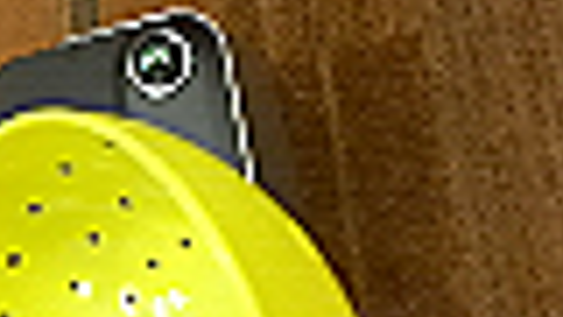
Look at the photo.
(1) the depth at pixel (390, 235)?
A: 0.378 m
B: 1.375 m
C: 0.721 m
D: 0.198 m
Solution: C: 0.721 m
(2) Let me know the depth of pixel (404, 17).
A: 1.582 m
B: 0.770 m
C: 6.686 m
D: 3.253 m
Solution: B: 0.770 m
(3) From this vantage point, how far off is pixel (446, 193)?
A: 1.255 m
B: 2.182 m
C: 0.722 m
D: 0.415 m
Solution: C: 0.722 m
